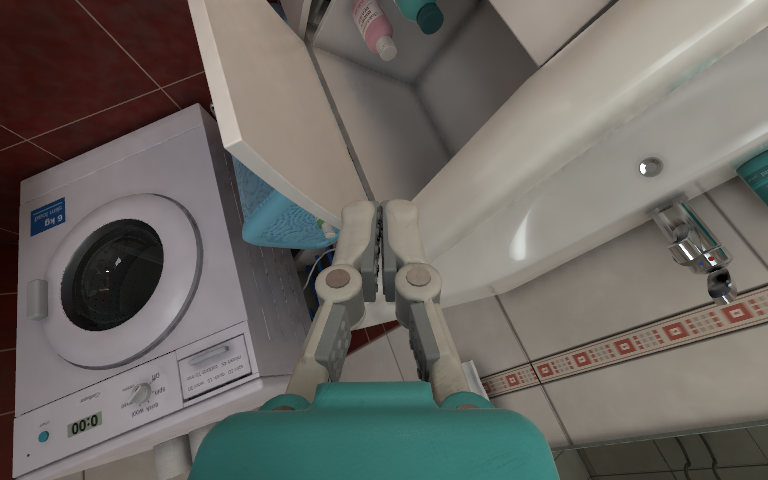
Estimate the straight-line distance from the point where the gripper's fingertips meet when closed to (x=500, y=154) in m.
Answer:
0.137

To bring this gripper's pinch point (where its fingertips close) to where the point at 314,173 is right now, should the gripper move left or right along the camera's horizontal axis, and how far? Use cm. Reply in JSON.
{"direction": "left", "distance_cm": 8.4}

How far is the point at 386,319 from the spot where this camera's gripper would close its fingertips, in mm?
400

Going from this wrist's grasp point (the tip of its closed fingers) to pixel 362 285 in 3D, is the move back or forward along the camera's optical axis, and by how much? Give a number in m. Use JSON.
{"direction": "back", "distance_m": 0.018}

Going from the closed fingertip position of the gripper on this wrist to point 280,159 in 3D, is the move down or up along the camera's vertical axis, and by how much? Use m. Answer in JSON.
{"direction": "up", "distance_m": 0.076}

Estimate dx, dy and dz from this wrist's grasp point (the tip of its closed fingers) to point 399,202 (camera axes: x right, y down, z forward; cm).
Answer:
(0.7, -1.2, -0.1)

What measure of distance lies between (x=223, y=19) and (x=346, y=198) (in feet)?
0.805

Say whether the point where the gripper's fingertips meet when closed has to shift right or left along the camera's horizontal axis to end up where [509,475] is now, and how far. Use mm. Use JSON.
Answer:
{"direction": "right", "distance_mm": 19}

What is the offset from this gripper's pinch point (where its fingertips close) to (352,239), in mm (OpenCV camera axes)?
(-8, 1, -13)

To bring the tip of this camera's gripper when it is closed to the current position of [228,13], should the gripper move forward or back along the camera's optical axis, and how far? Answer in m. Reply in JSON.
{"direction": "forward", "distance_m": 0.271}

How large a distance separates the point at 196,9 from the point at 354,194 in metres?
0.291

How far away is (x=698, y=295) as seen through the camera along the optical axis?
1.746 ft

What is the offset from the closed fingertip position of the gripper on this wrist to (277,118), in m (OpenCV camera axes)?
(-0.118, -0.134, 0.270)

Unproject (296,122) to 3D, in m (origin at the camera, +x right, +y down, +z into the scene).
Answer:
(-0.114, -0.154, 0.457)

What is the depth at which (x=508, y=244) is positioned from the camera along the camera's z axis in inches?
22.86

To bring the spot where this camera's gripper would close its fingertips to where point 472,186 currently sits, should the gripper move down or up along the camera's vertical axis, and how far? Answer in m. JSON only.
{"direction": "up", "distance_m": 0.035}

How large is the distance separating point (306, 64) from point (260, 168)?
46.1cm

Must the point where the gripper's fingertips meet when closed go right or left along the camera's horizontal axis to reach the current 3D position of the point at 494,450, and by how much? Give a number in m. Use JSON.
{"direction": "right", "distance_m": 0.018}

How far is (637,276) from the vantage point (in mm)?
588

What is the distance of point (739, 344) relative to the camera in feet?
1.643
